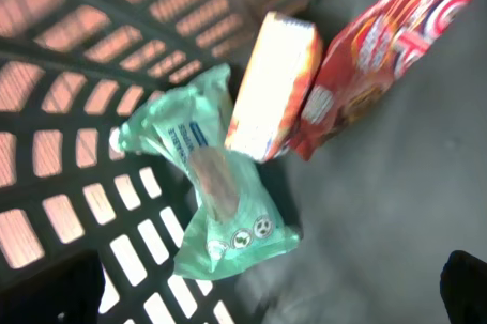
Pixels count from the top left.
[request] what depth is the green wipes pack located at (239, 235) at
I need it in inches. Reply in plain English.
[reply] The green wipes pack sits about 8.0 in away.
[request] Based on this wrist cam shot, is the green wipes pack left of where the TCP is now? Return a boolean.
[reply] true
[request] Looking at the image, is the red bag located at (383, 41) situated on the gripper's left or right? Reply in plain English.
[reply] Looks like right.
[request] How far forward of the tool tip is the red bag, along the tool axis? I need it in inches. Reply in plain English.
[reply] About 4.9 in.
